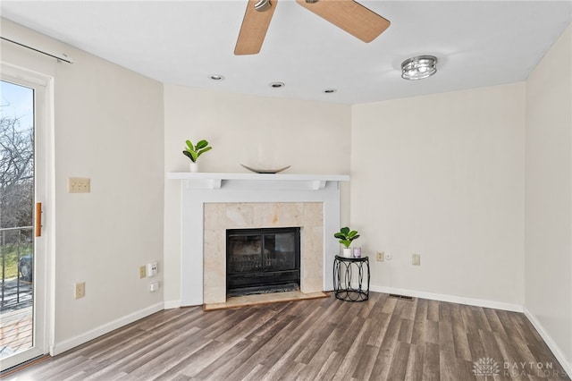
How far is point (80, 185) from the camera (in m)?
2.467
